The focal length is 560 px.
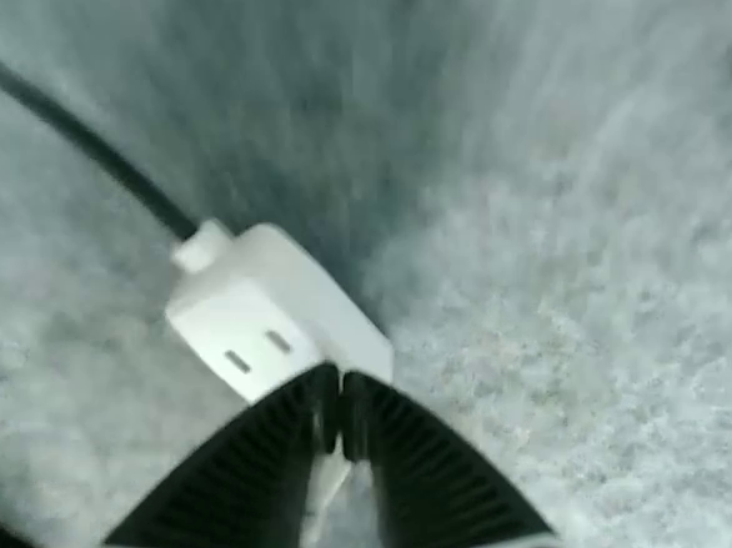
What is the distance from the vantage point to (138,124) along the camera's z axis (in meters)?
0.128

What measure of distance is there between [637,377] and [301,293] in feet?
0.299

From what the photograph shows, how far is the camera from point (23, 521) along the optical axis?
165 mm

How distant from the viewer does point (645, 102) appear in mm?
123

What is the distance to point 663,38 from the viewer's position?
0.119 meters

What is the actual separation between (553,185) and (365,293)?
0.052m

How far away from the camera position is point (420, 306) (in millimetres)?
141

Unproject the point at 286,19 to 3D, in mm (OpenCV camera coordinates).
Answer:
(-17, -54, 121)

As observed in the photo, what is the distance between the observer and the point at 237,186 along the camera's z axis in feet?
0.434

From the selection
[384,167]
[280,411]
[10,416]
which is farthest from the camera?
[10,416]

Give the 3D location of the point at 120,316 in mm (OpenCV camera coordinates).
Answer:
(-61, 11, 144)

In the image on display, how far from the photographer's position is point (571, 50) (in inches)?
4.74

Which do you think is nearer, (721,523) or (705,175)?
(705,175)

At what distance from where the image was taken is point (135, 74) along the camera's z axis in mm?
125

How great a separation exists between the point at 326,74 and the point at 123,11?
0.144 ft

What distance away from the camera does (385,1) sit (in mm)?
119

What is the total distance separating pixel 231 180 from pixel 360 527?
0.107 m

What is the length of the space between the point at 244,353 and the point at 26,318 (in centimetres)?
5.9

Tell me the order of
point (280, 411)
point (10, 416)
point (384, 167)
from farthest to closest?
point (10, 416)
point (384, 167)
point (280, 411)

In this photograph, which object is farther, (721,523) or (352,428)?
(721,523)

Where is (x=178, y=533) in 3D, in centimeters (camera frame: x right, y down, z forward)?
(-2.6, 3.7, 8.0)

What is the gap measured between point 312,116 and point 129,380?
84 mm

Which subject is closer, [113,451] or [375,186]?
[375,186]
